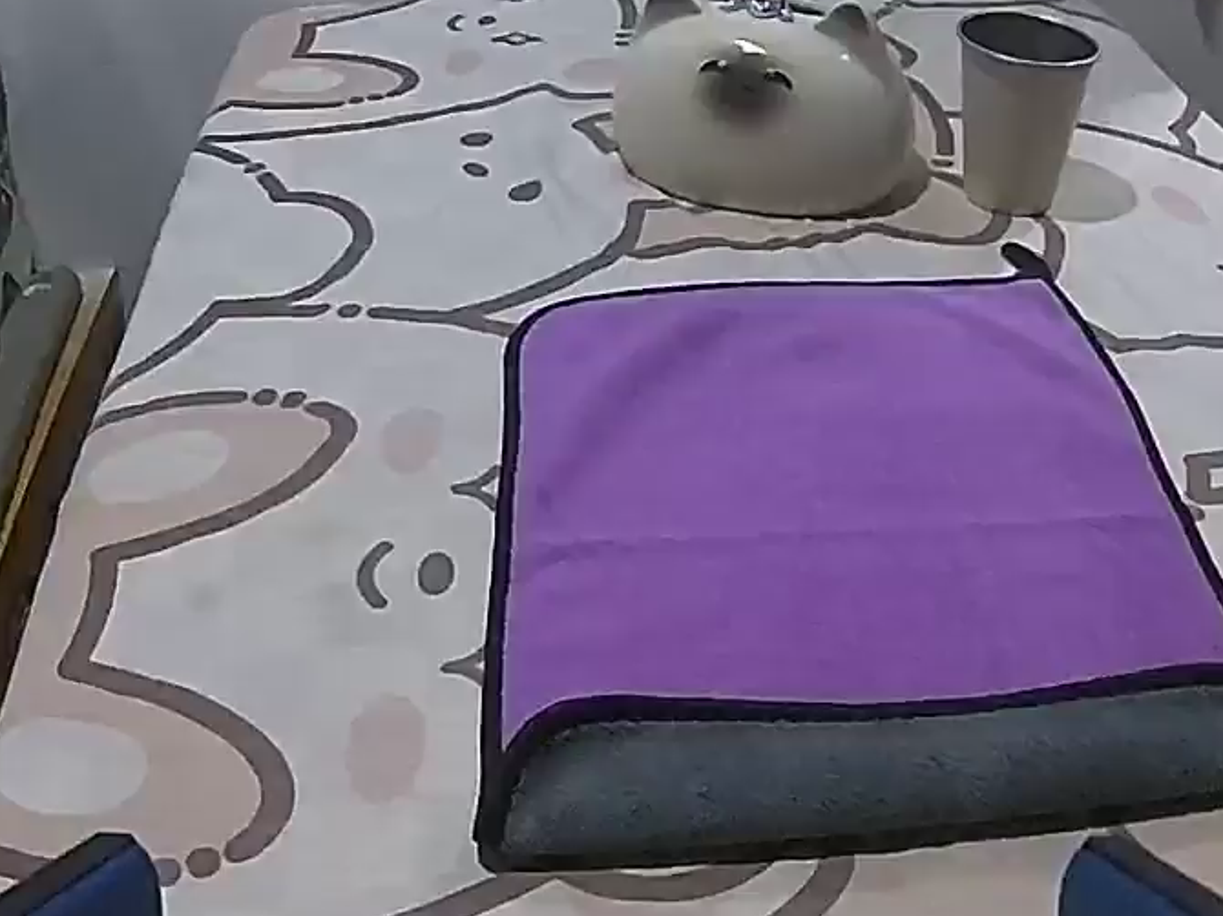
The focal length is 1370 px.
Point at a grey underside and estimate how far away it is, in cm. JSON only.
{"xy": [608, 792], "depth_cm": 43.2}
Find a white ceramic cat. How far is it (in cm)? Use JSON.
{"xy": [740, 108], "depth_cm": 72.4}
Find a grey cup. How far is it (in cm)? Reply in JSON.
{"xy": [1024, 68], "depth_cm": 69.1}
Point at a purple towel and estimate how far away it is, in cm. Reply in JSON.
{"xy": [791, 495], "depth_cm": 56.8}
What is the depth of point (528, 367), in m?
0.640
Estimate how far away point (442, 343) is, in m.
0.665
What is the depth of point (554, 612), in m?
0.520
